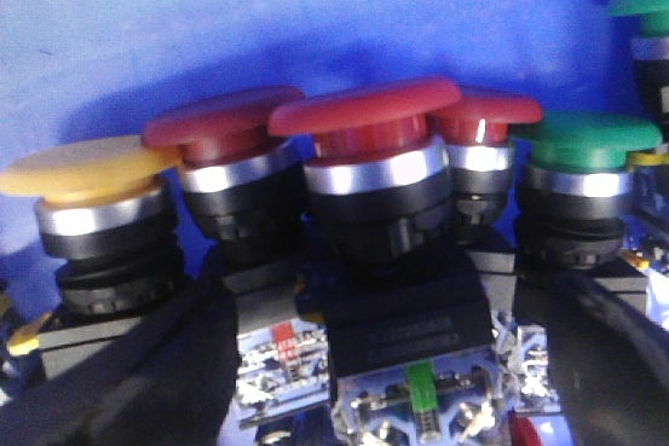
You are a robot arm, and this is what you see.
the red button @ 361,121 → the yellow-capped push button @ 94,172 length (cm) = 6.0
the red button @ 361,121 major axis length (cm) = 3.0
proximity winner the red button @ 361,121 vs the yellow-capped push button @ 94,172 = red button
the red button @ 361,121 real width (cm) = 1.2
